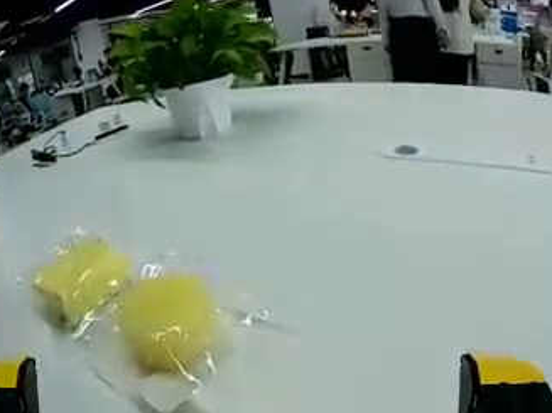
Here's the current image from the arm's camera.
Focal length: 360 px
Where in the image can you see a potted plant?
(x=193, y=61)

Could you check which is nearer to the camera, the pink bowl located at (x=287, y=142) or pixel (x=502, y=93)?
Pink bowl not found

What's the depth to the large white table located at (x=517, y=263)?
28.1 centimeters

